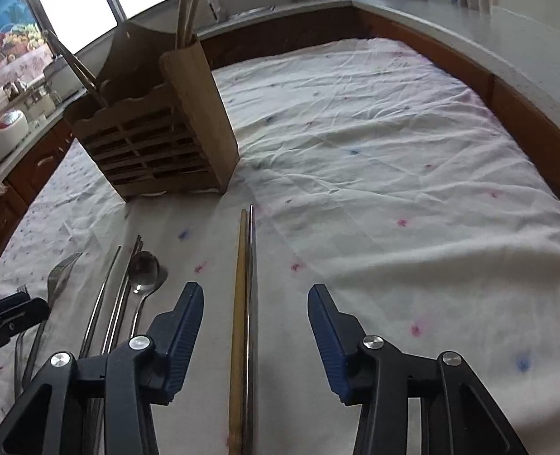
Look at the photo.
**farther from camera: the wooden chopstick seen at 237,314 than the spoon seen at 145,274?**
no

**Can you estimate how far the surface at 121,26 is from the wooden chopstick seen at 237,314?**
about 11.3 inches

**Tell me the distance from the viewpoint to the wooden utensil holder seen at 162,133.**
about 8.6 inches

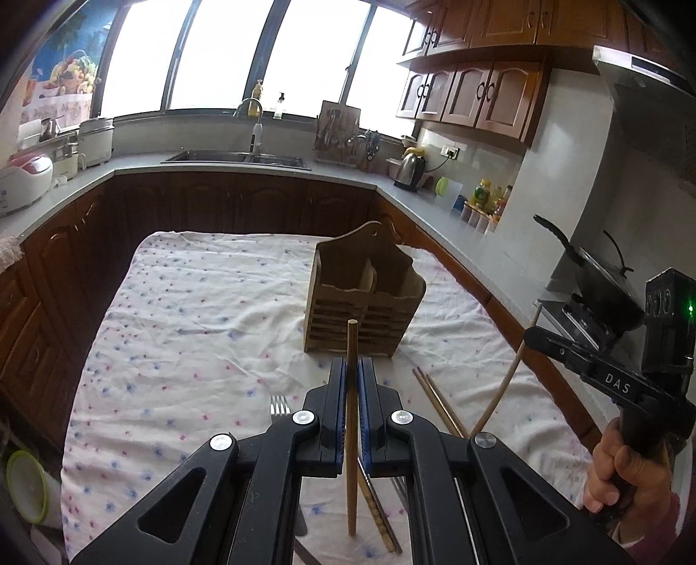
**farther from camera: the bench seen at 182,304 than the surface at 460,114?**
no

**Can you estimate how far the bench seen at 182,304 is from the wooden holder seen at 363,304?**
about 11.8 inches

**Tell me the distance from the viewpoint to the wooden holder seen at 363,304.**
about 13.6 inches

